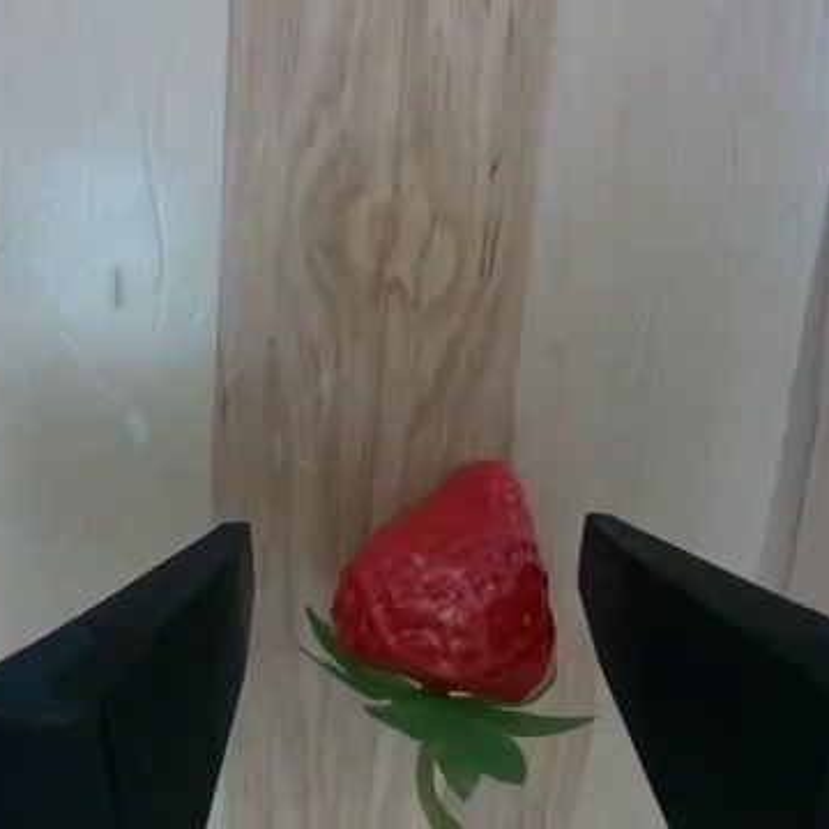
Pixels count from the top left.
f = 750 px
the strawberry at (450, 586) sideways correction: 0.3 cm right
